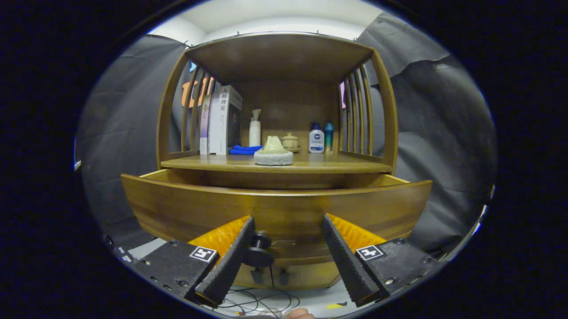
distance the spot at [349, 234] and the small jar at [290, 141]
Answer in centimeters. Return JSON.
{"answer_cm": 43.8}
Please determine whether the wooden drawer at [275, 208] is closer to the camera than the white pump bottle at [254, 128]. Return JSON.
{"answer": true}
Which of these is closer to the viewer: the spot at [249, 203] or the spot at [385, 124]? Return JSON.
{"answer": "spot at [249, 203]"}
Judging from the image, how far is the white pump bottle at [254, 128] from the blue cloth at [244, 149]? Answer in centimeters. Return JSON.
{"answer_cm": 13.4}
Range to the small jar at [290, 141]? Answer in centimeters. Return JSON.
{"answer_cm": 50.8}
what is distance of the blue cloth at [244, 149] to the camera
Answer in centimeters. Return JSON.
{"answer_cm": 44.0}
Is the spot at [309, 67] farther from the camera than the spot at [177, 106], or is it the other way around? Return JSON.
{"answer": "spot at [177, 106]"}
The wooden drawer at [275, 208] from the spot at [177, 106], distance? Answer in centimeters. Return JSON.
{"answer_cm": 127.6}
